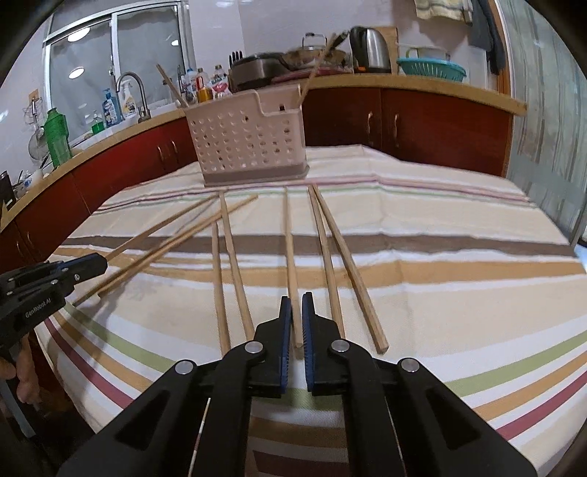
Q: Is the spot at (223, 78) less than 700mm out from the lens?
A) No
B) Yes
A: A
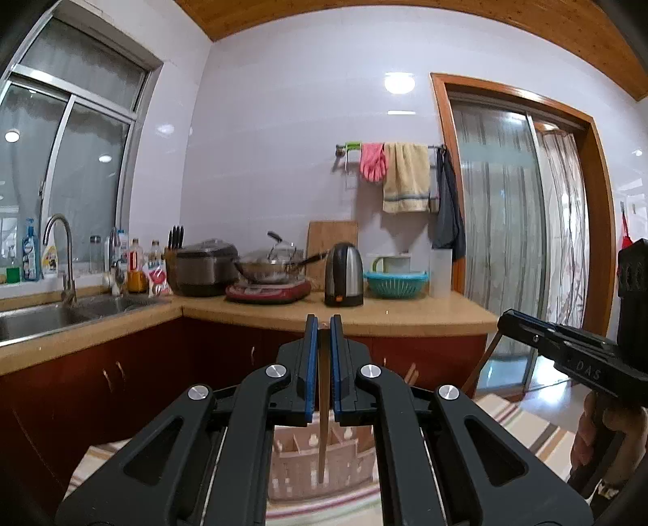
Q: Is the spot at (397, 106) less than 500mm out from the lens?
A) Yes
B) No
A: B
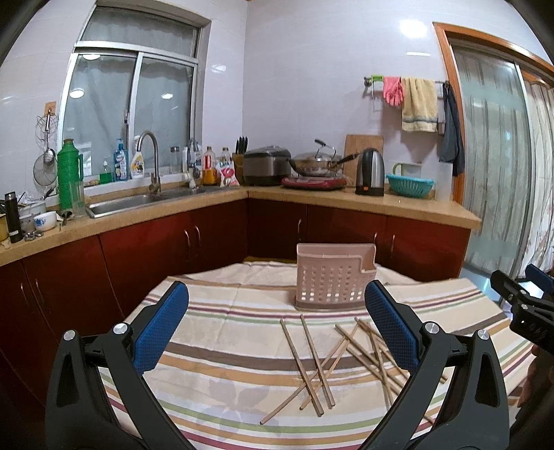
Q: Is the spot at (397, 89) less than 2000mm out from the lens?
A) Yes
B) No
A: A
